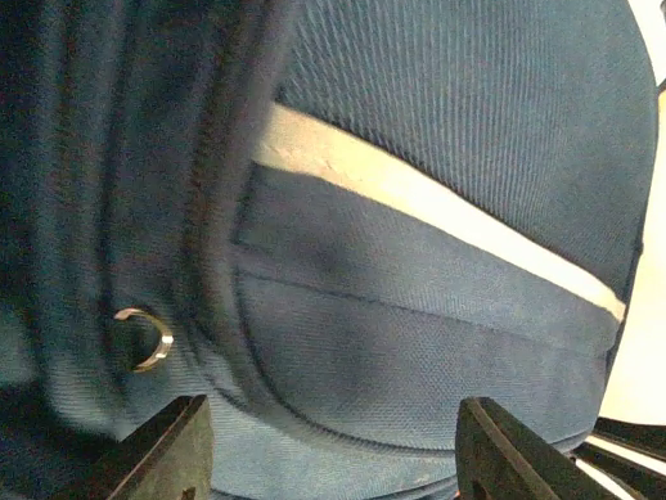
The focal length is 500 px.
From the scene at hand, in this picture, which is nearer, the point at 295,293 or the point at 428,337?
the point at 295,293

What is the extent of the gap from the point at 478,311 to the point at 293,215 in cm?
6.8

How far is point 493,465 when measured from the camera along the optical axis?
80 mm

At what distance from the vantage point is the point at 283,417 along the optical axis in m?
0.110

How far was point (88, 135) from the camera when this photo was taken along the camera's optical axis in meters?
0.088

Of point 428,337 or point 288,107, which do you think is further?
point 428,337

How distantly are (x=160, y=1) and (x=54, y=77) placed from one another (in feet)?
0.073

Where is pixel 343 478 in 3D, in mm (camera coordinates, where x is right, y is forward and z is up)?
(3, 136, -62)

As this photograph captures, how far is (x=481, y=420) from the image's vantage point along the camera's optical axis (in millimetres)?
85

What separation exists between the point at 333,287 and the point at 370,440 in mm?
44

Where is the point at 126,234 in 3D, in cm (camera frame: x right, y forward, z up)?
(-3.9, 9.4, 0.3)

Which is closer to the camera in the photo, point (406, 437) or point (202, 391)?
point (202, 391)

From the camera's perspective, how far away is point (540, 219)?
0.501 ft

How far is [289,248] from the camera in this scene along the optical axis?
10.0 cm

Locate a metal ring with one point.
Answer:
(144,336)

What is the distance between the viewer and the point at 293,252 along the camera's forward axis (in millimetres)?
101

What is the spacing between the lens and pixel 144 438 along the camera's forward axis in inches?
2.91

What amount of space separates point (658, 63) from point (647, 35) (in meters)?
0.032
